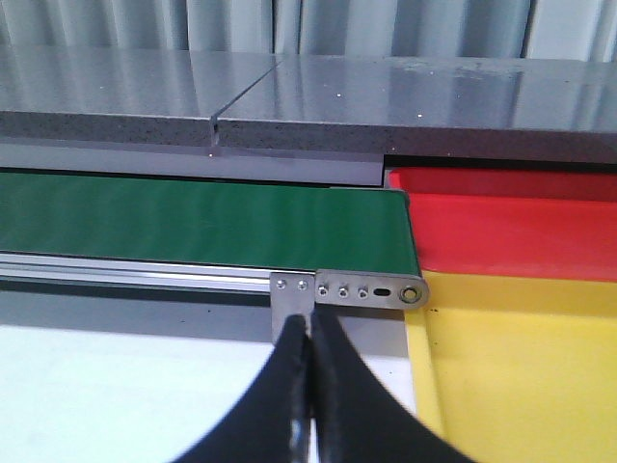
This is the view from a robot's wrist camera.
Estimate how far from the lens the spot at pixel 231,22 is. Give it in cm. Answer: 119.4 cm or so.
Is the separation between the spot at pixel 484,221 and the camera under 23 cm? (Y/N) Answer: N.
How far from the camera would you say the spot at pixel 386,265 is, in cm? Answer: 34.8 cm or so.
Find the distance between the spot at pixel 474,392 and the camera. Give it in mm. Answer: Depth: 329 mm.
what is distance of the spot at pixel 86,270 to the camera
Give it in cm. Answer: It's roughly 36.2 cm from the lens.
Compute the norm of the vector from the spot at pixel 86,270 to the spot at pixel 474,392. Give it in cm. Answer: Looks like 29.5 cm.
